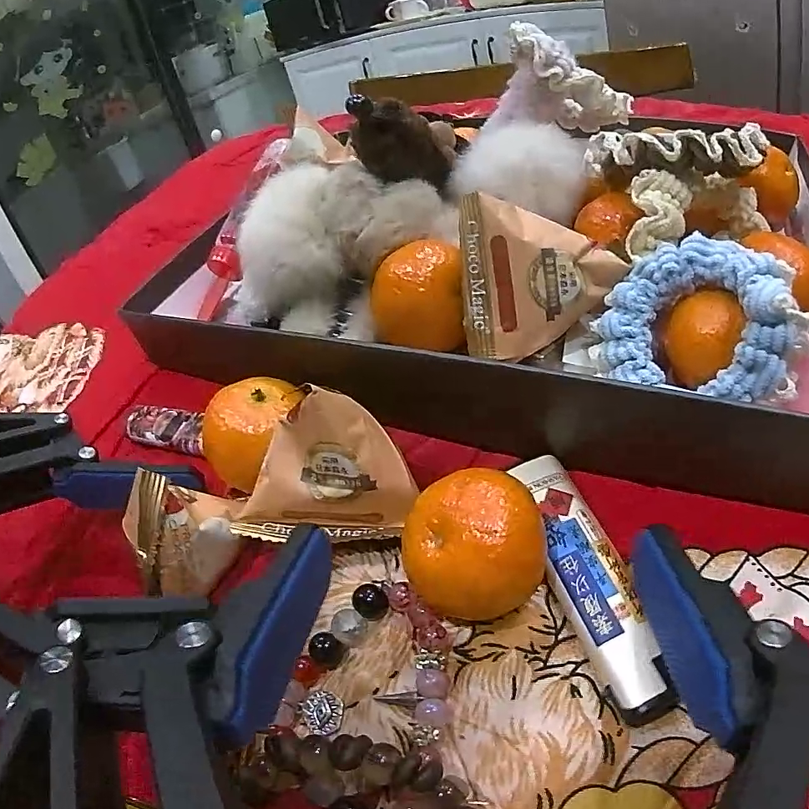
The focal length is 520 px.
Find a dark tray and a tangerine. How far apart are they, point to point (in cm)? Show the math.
Dark tray: pixel (663, 437), depth ≈ 12.7 cm
Tangerine: pixel (472, 535), depth ≈ 11.5 cm
Offset in the image plane ≈ 5.3 cm
Depth offset = 12.7 − 11.5 = 1.2 cm
Total distance = √(offset in the image plane² + depth offset²) = √(5.3² + 1.2²) = 5.4 cm
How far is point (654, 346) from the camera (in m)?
0.15
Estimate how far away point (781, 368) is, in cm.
11.4
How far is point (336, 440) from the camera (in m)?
0.13
